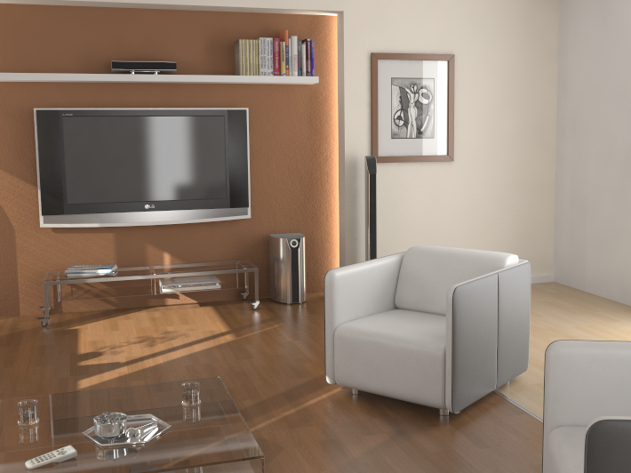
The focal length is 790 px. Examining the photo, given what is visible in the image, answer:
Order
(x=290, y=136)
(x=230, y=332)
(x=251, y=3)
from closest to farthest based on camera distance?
1. (x=230, y=332)
2. (x=251, y=3)
3. (x=290, y=136)

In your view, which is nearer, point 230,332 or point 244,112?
point 230,332

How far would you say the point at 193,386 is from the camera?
10.5 ft

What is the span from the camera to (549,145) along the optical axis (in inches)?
271

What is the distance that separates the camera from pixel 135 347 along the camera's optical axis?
5128mm

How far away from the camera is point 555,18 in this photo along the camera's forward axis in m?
6.74

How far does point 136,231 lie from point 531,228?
340cm

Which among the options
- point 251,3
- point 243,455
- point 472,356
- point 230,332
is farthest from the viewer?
point 251,3

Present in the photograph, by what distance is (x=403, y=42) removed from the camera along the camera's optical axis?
6.38m

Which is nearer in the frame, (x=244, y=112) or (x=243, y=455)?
(x=243, y=455)

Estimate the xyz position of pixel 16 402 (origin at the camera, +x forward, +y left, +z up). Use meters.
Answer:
(3.23, 1.21, -0.67)

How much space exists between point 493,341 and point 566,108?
136 inches

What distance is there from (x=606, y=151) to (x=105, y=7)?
4.05 m

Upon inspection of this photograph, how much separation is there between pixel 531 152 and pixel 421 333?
350 cm

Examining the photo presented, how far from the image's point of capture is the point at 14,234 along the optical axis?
5.97 m

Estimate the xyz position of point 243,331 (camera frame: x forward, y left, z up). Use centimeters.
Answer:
(549, 49, -65)

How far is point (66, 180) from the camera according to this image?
5940 mm

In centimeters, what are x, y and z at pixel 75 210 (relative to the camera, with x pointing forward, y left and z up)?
(599, 180, 20)

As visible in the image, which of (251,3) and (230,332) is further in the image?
(251,3)

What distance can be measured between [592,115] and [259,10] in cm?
283

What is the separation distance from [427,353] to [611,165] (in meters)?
3.25

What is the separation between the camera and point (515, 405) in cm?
393

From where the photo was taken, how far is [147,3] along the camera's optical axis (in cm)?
579
